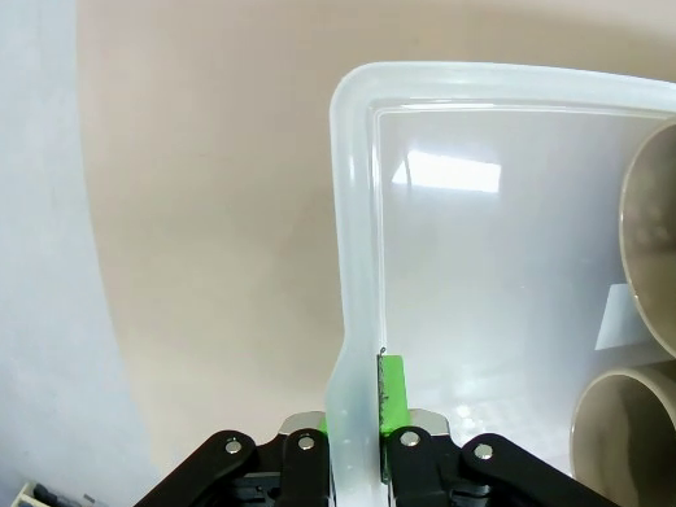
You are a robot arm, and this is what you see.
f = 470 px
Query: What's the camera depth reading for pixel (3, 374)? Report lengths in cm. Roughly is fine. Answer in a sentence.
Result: The z-distance from the camera to pixel (3, 374) is 179 centimetres.
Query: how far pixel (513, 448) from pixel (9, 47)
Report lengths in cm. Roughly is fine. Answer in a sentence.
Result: The direct distance between pixel (513, 448) and pixel (9, 47) works out to 158 centimetres.
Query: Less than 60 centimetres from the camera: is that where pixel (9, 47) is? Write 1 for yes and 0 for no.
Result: 0
